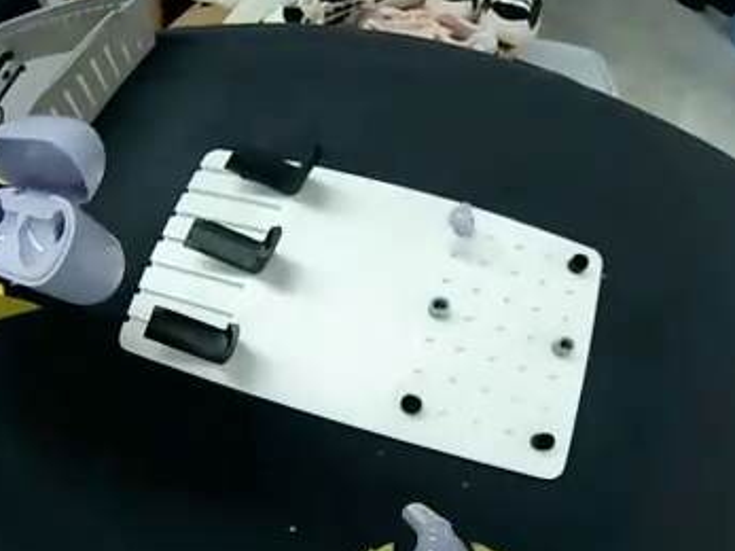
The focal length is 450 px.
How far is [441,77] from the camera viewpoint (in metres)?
0.363

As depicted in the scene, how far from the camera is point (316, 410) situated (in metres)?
0.248

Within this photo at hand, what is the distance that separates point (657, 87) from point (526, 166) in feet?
5.602

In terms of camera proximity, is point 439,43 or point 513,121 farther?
point 439,43

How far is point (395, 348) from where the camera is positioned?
0.259 metres

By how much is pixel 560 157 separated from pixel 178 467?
0.352 metres

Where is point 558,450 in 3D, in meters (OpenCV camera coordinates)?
(0.112, 0.101, 0.231)

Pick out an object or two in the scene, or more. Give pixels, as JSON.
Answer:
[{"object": "earbud case", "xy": [47, 242]}, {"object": "small lavender earbud", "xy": [431, 549]}]

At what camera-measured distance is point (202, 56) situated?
1.297 ft

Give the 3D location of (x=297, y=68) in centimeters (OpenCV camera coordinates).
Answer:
(-6.7, -18.9, 37.3)

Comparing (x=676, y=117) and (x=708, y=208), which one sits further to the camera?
(x=676, y=117)

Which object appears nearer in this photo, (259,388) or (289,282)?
(259,388)

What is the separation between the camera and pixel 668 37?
1649 millimetres

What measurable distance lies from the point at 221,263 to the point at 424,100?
0.669ft

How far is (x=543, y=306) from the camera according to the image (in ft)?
0.876

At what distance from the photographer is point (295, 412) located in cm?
25.4

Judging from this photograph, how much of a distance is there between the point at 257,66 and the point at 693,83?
2.024 m

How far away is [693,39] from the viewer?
5.506ft
